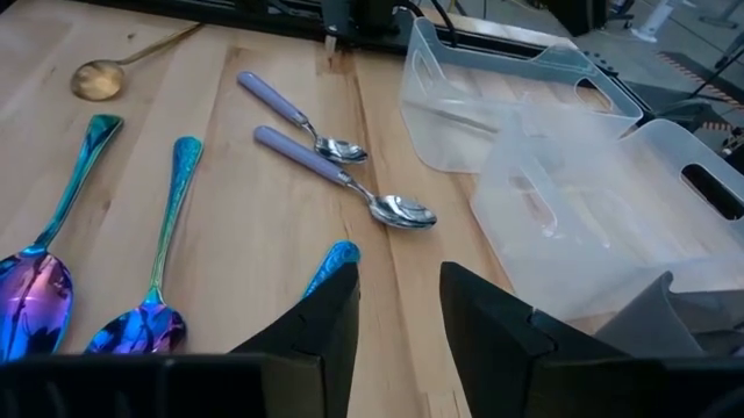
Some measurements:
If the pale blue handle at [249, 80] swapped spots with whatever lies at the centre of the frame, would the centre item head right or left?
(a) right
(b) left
(b) left
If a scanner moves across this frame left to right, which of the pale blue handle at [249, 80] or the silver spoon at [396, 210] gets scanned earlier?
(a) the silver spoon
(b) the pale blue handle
(b) the pale blue handle
